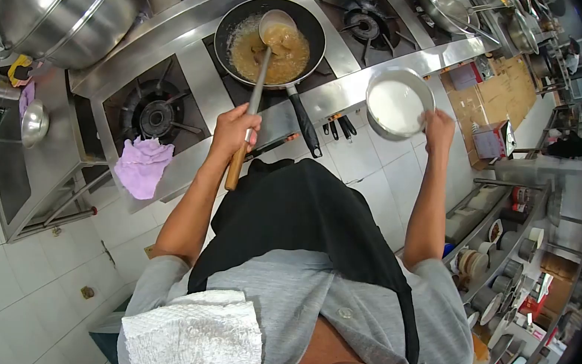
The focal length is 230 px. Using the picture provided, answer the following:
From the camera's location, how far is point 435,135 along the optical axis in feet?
1.19

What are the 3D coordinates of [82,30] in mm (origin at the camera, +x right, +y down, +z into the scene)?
(-569, -432, 325)

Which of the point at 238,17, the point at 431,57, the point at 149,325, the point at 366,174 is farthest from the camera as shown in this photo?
the point at 366,174

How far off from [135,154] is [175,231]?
1.122 feet

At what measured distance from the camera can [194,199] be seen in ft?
1.24

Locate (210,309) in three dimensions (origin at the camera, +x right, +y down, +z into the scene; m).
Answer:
(-0.061, 0.101, 0.152)

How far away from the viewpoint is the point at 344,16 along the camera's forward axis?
2.061 ft

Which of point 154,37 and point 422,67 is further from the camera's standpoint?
point 422,67

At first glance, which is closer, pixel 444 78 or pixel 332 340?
pixel 332 340

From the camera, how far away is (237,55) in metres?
0.55

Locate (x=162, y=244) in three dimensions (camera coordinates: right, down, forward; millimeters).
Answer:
(-221, 112, 345)

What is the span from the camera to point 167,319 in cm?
13.2

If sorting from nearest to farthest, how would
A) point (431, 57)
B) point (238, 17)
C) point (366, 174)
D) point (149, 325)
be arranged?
point (149, 325) → point (238, 17) → point (431, 57) → point (366, 174)

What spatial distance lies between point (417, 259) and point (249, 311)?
332 millimetres

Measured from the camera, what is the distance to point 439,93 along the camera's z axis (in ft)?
4.75

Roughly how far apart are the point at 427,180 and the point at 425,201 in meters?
0.04

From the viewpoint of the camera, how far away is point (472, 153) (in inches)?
58.36

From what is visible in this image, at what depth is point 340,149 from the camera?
4.430ft

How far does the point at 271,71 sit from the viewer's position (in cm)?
55.8

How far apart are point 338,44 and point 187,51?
1.534 feet

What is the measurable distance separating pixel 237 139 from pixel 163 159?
0.30m

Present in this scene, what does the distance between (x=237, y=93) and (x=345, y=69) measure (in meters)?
0.33

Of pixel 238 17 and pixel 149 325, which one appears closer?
pixel 149 325
